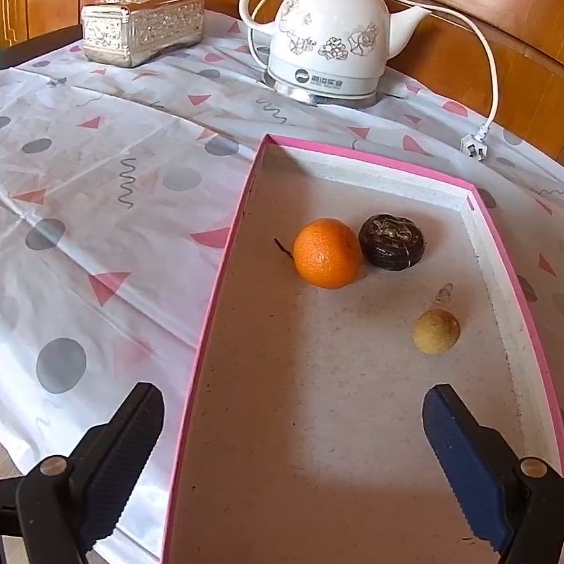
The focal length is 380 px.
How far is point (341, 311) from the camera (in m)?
0.220
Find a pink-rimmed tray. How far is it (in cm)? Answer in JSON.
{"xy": [311, 492], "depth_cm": 15.0}
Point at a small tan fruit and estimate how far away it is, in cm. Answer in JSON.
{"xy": [435, 330], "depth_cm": 19.6}
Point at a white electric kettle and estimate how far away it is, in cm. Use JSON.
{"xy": [334, 35], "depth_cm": 35.8}
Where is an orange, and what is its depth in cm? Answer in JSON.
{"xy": [324, 249], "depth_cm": 20.4}
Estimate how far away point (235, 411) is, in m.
0.169
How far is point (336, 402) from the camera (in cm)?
18.1
